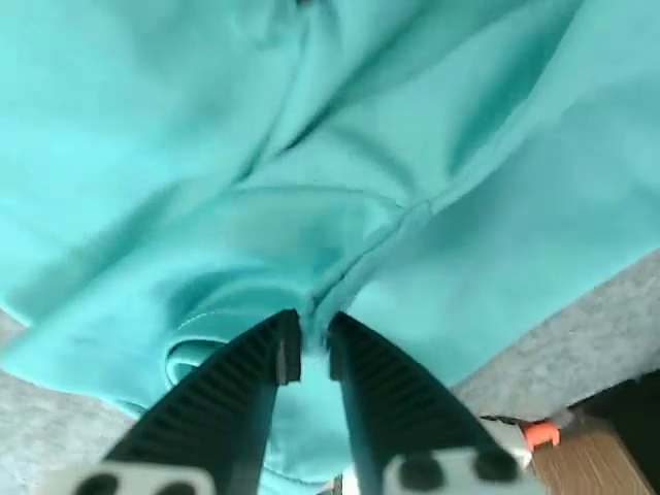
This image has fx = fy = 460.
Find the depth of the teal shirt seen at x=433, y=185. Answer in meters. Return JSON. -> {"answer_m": 0.137}
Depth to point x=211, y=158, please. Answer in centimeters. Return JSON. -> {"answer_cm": 12.9}
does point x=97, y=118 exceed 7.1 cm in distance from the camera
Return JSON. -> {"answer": true}
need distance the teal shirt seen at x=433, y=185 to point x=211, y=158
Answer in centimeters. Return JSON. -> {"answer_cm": 6.4}
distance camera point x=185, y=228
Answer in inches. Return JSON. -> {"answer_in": 5.3}
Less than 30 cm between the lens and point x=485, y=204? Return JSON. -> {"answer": true}
